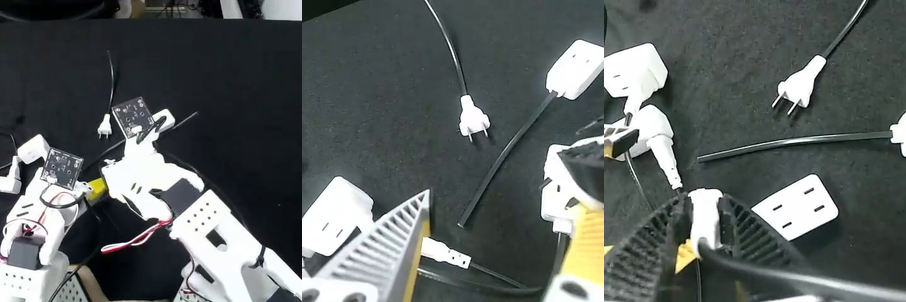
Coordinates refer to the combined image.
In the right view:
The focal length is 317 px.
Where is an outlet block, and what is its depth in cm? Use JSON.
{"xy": [797, 203], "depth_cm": 19.1}
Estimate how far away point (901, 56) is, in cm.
22.2
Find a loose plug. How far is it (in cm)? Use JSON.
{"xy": [797, 85], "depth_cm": 21.9}
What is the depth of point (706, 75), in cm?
25.1
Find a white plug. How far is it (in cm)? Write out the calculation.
Pixel: (704, 224)
Edge pixels: (691, 224), (719, 222)
Span in pixels = √((719 - 691)² + (224 - 222)²) = 28 px
Real span ≈ 1.1 cm
Depth = focal length · real span / span in pixels = 317 · 1.1 / 28 = 12.5 cm
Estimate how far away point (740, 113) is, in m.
0.237
